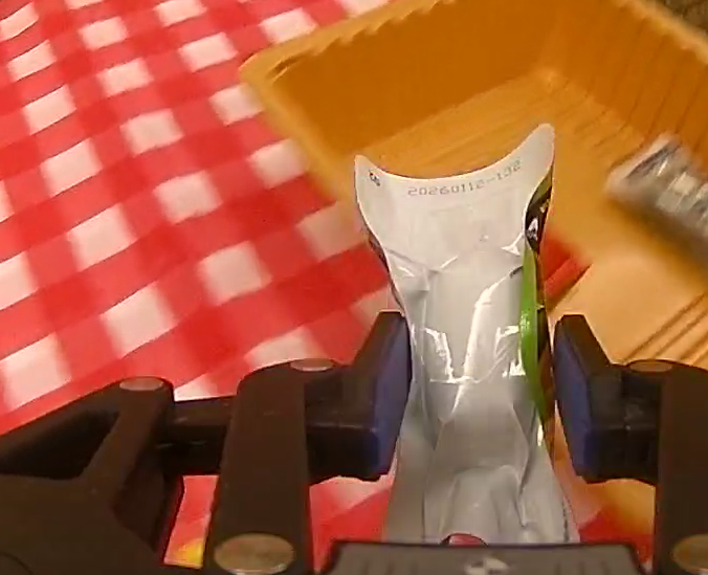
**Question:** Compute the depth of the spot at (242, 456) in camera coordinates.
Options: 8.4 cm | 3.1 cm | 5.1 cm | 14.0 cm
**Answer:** 8.4 cm

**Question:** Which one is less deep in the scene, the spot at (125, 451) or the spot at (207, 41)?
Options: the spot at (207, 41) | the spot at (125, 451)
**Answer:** the spot at (125, 451)

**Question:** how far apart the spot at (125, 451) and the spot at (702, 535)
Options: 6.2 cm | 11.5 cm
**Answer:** 6.2 cm

